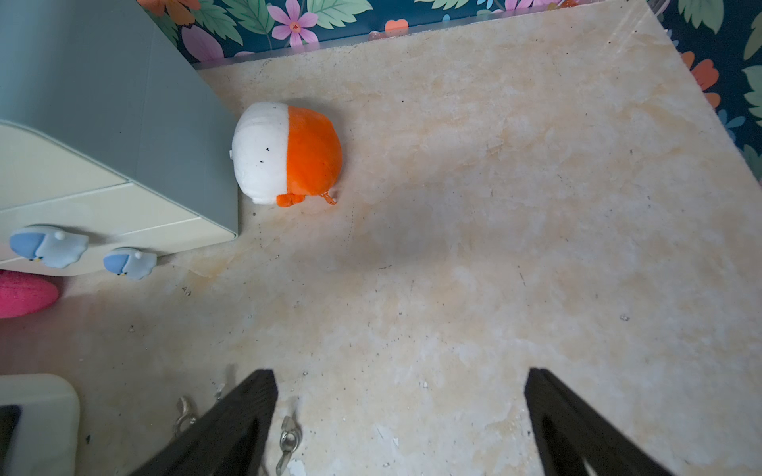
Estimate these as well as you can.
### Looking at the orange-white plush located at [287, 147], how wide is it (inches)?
3.7 inches

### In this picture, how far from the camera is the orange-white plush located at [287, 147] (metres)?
0.225 metres

